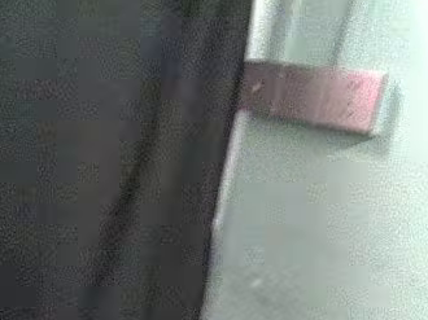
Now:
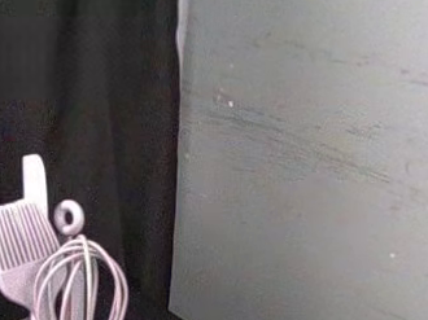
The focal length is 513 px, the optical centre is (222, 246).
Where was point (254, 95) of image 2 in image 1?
[278, 279]
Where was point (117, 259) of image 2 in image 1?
out of view
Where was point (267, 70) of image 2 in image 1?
[291, 260]
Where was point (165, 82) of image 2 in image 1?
[198, 257]
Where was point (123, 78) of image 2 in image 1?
[162, 250]
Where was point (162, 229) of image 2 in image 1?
out of view
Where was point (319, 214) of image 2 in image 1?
out of view
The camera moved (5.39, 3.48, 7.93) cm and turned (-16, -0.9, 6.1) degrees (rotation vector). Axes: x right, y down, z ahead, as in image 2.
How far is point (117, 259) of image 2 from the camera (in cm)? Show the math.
Match in image 1: out of view, so can't triangulate
Depth ≈ 100.2 cm
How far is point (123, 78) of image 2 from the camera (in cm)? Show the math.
Match in image 1: (162, 250)
Lens distortion: small
With the camera's turn undone = (162, 250) rotated by (16, 0.9, -6.1) degrees = (161, 110)
Shift in x = 161 − 123 = 38 px
Pixels from centre = 161 − 222 = -61 px
Depth = (focal length × move right − pixels from centre × move ahead) / shift = (513 × 5.39 − (-61) × 7.93) / 38 = (2765.07 − (-483.73)) / 38 = 3248.8 / 38 = 85.5 cm
